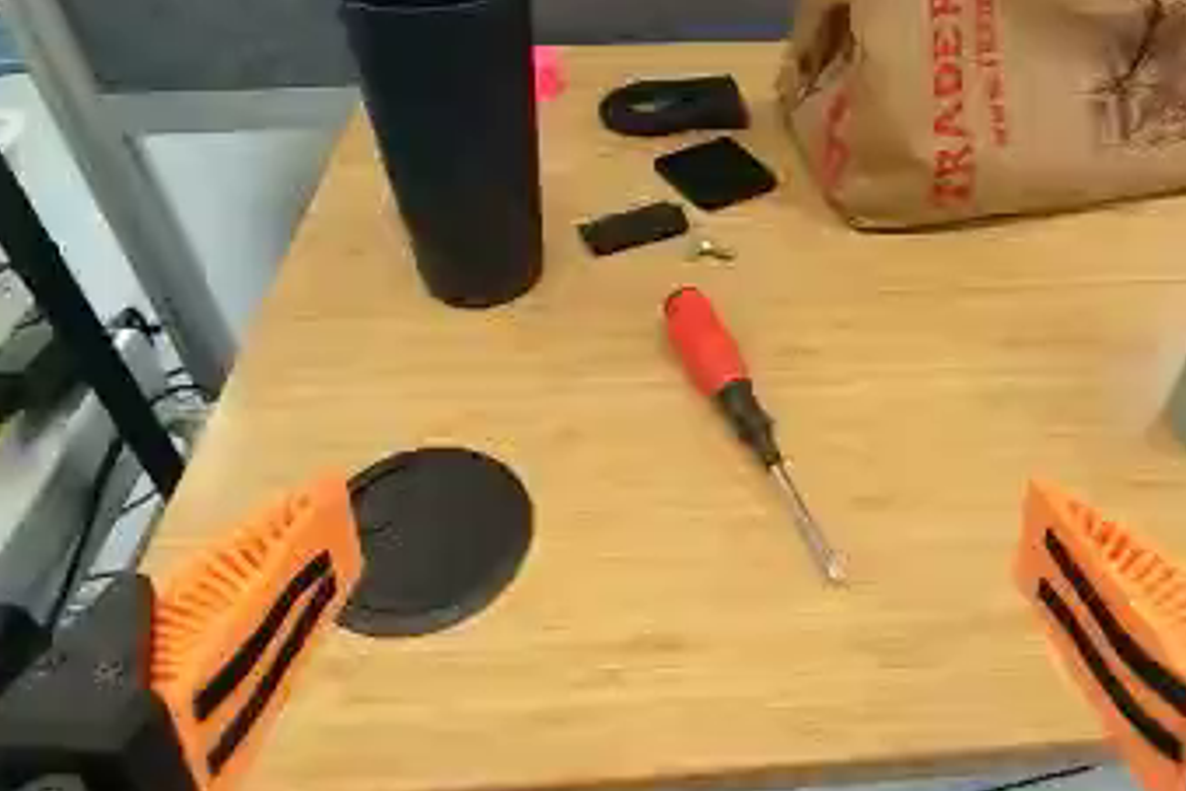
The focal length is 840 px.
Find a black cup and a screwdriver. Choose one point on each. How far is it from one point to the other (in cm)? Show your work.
Black cup: at (453, 141), depth ≈ 39.5 cm
Screwdriver: at (722, 365), depth ≈ 40.3 cm
Offset in the image plane ≈ 16.6 cm
Depth offset = 40.3 − 39.5 = 0.8 cm
Total distance = √(offset in the image plane² + depth offset²) = √(16.6² + 0.8²) = 16.6 cm
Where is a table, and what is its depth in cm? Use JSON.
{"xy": [760, 684], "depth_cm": 30.3}
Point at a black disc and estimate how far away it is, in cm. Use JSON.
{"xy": [442, 537], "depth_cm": 34.8}
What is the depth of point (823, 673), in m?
0.30
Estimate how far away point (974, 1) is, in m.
0.47
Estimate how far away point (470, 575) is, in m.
0.33
